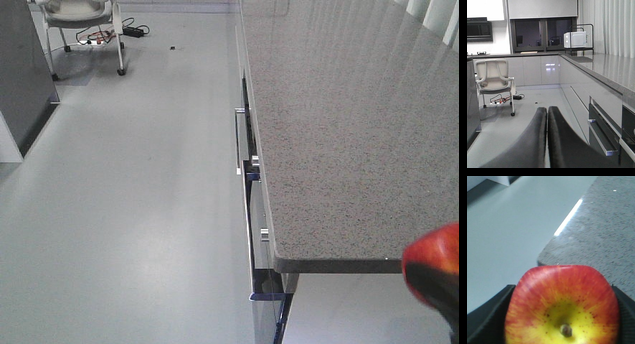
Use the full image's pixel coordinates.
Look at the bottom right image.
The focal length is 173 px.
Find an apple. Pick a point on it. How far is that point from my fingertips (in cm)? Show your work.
Where the fingertips would meet: at (563, 297), depth: about 12.0 cm
Apple: at (562, 292), depth: about 9.2 cm
Ahead = object depth - fingertip depth = 9.2 - 12.0 = -2.8 cm
Right of the fingertips: about 0.0 cm
Down from the fingertips: about -1.0 cm
Straight-line distance = sqrt(ahead^2 + right^2 + down^2) = sqrt((-2.8)^2 + 0.0^2 + (-1.0)^2) = 3.0 cm
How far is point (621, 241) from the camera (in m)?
0.399
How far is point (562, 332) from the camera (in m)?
0.089
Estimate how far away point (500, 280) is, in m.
1.240
